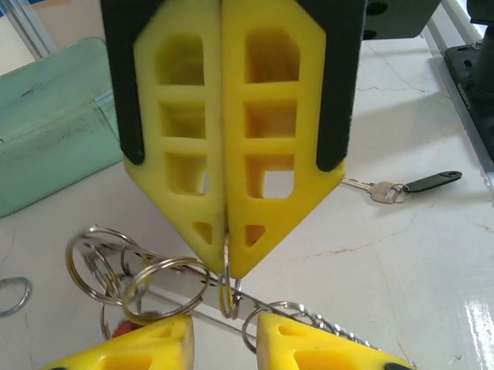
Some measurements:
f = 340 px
In the gripper's forward direction, the gap from the tips to the black tag near (443, 178) measures 20.1 centimeters.
The distance from the fingertips to the silver key is 25.7 centimeters.
Relative to the gripper, the black tag near (443, 178) is on the right.
